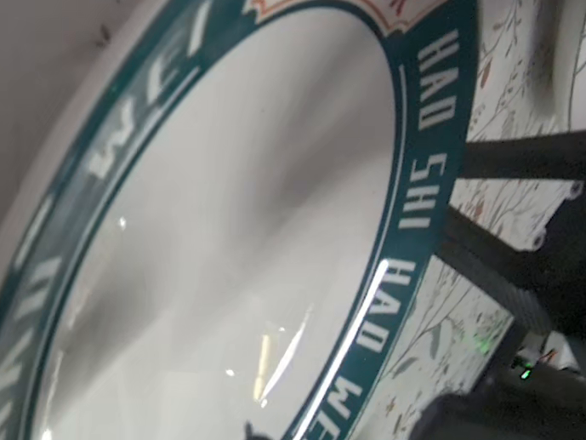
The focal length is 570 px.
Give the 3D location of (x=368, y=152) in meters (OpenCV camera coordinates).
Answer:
(0.018, -0.017, 0.167)

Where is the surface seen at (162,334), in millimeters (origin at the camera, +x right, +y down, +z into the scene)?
(-27, 22, 119)

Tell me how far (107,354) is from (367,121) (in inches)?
3.49

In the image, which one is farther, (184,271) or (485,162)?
(485,162)

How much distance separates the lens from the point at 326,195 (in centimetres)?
15.8

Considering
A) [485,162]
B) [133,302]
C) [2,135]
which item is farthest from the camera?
[485,162]

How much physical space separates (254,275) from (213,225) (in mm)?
27

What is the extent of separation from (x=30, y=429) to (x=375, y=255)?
0.13m

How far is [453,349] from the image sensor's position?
38.9 centimetres

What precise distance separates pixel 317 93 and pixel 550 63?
0.26 meters

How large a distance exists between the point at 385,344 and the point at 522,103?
0.18 metres

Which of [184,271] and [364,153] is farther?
[364,153]

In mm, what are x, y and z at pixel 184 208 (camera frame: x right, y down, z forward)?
(-21, -2, 110)

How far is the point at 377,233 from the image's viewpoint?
0.19 meters

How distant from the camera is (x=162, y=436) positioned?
0.434 feet

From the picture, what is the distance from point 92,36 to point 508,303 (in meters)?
0.18

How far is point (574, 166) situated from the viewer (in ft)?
0.67

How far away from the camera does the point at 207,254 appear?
12.3 centimetres

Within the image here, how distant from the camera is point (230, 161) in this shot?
0.383ft

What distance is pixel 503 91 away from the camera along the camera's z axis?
304 mm

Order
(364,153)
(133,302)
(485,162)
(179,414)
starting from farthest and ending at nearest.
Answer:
(485,162) > (364,153) > (179,414) > (133,302)

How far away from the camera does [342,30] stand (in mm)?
126
